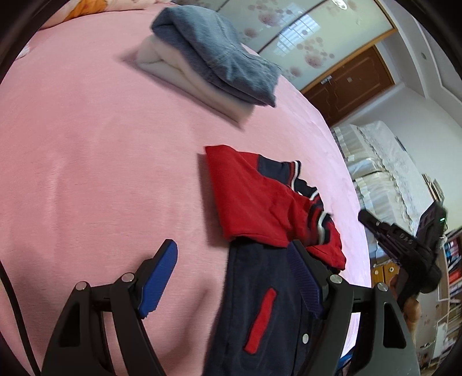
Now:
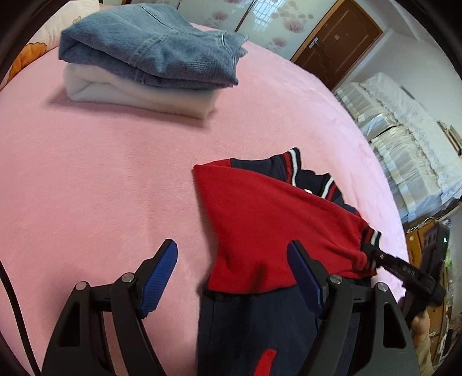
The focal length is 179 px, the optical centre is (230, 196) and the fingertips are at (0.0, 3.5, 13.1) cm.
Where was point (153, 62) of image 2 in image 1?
[225, 71]
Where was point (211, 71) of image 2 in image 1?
[261, 93]
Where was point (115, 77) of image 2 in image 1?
[188, 67]
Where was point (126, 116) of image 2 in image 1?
[186, 99]
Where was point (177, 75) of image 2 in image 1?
[238, 87]
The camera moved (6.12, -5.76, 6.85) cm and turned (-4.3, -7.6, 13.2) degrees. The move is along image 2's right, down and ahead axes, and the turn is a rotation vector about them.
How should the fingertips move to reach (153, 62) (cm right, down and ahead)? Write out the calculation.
In image 1: (225, 71)
Lens distortion: too large to triangulate
Estimated depth ≈ 14.4 cm
Right of the camera ≈ -8.7 cm
Down from the camera ≈ -15.0 cm
Offset = (right, down, depth) - fingertips = (-8.7, -15.0, 14.4) - (0.0, 3.5, 13.1) = (-8.7, -18.5, 1.3) cm
Would closing now pinch that exact spot? no
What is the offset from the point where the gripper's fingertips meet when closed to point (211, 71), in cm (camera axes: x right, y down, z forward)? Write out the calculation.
In image 1: (261, 93)
Lens distortion: too large to triangulate
Estimated depth ≈ 16.2 cm
Right of the camera ≈ -2.2 cm
Down from the camera ≈ -13.9 cm
Offset = (right, down, depth) - fingertips = (-2.2, -13.9, 16.2) - (0.0, 3.5, 13.1) = (-2.2, -17.4, 3.1) cm
Would closing now pinch that exact spot? no
